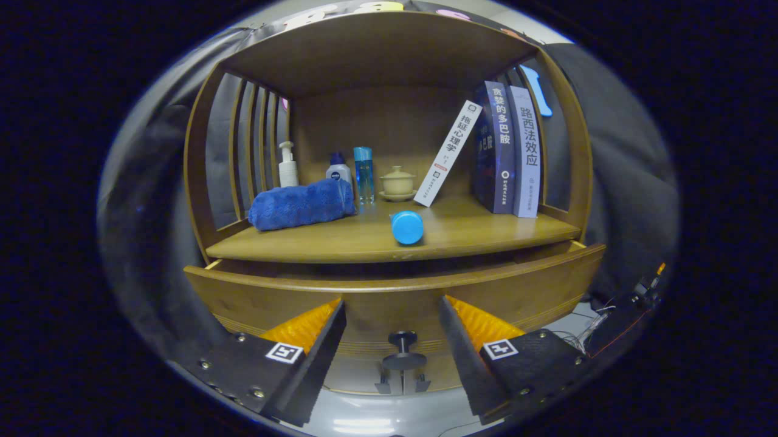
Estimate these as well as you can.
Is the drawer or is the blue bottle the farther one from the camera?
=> blue bottle
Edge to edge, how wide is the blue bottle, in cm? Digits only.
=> 3.0
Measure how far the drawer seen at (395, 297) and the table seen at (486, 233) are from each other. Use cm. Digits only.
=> 13.9
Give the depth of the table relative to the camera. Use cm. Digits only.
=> 21.4
